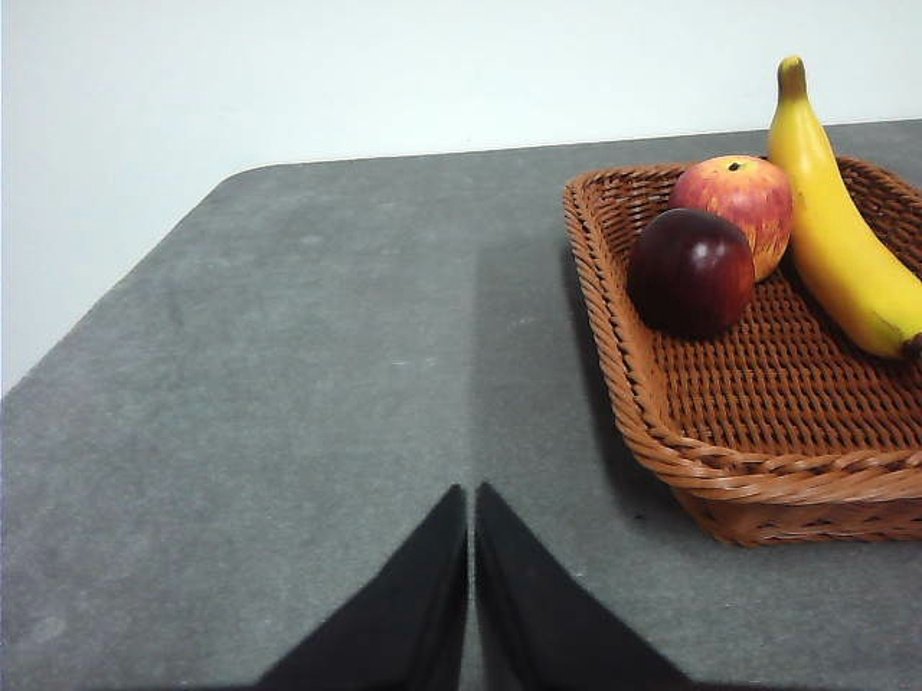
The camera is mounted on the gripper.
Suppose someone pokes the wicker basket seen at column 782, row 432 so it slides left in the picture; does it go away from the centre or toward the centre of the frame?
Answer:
toward the centre
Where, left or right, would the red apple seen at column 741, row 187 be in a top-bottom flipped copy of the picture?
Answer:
right
